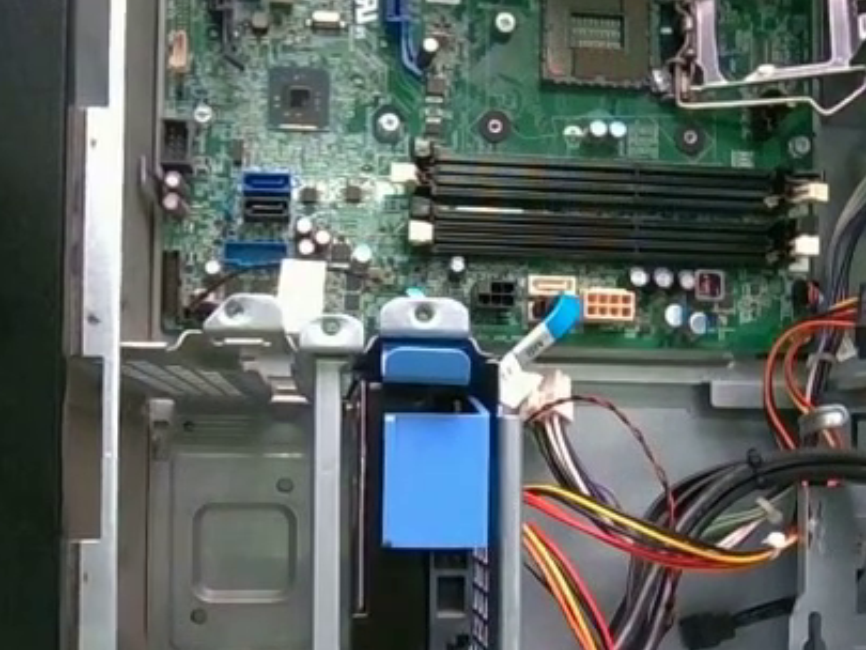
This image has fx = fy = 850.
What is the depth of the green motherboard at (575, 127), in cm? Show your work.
Actual span ≈ 23.8 cm
Opposite edges: (166, 118), (814, 133)
Span in pixels = √((814 − 166)² + (133 − 118)²) = 648 px
Distance from the camera = focal length × actual span / span in pixels = 850 × 23.8 / 648 = 31.2 cm
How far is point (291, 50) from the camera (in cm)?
30.1
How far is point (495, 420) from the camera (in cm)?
16.7
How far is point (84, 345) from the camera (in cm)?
14.6
